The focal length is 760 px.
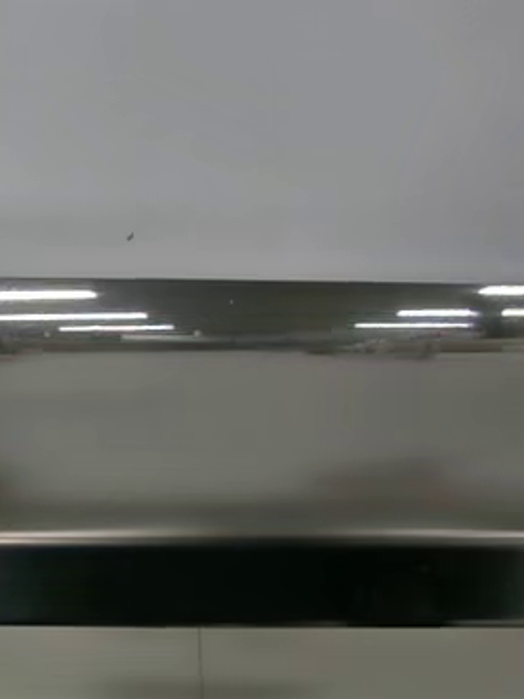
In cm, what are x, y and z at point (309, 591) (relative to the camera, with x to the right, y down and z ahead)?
(0.5, 2.4, 7.2)

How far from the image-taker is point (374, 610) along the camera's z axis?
0.074m

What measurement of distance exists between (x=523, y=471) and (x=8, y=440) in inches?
2.10

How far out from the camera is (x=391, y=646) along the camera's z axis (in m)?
0.113

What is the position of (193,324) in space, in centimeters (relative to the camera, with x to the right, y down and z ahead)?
(-0.8, -0.3, 8.6)

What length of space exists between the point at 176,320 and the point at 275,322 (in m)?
0.011

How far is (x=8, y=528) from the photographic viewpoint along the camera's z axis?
0.233 ft

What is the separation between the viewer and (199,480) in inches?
2.98

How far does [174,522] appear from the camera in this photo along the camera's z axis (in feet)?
0.237

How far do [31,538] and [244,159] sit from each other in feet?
0.150

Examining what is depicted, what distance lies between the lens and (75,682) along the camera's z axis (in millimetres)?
115

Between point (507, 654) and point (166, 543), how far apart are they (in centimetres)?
7.0

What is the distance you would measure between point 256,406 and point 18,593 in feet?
0.102

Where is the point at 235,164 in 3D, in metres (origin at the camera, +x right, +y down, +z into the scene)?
(-0.003, -0.020, 0.084)

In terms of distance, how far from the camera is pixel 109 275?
0.088 meters

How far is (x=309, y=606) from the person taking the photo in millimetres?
73

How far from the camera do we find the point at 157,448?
7.8cm
